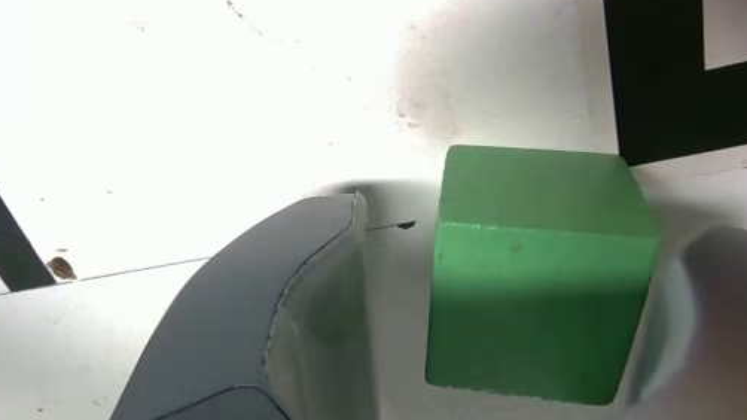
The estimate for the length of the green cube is 5 centimetres.
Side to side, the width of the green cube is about 4 centimetres.
